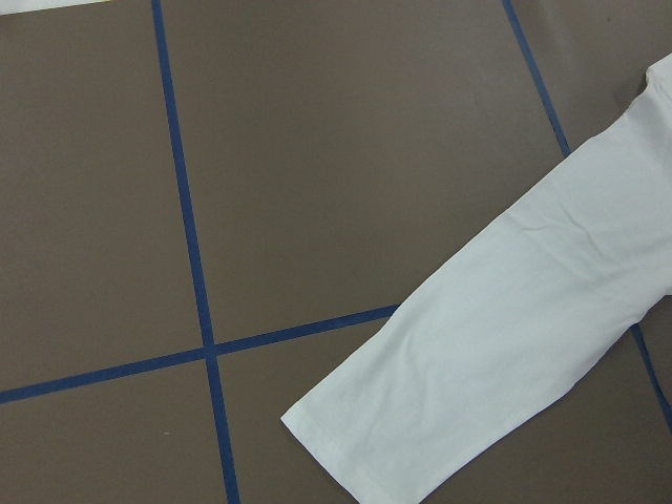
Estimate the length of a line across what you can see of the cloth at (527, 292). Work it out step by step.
Actual size ~ 16.0 cm
Opposite edges: (475, 237), (594, 363)
Apparent size = sqrt((594 - 475)**2 + (363 - 237)**2) = 173 px
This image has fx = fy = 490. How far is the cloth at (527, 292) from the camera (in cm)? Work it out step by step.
Distance from the camera = focal length * actual size / apparent size = 490 * 16.0 / 173 = 45.3 cm
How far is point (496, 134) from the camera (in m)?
0.524
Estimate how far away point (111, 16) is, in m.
0.527
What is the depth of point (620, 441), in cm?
44.1
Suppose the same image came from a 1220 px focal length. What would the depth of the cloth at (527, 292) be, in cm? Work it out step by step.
Distance from the camera = focal length * actual size / apparent size = 1220 * 16.0 / 173 = 112.8 cm
